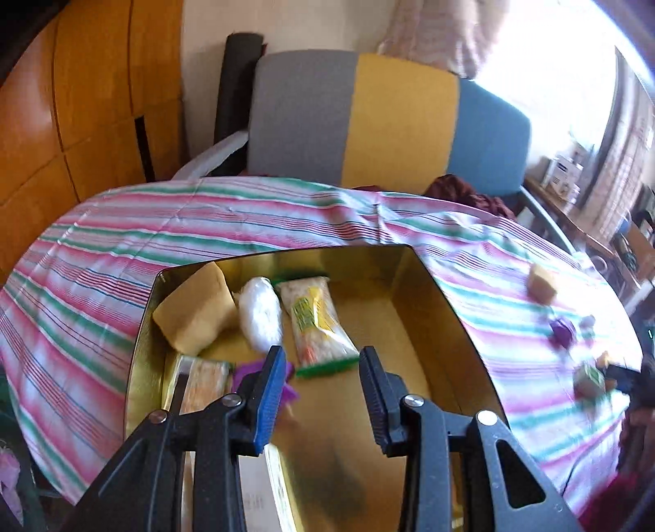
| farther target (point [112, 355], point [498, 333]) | point [498, 333] |
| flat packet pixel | [203, 382] |
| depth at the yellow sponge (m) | 0.194 |
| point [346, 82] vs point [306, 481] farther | point [346, 82] |
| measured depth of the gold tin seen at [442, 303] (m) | 0.217 |
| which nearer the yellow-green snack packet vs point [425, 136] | yellow-green snack packet |
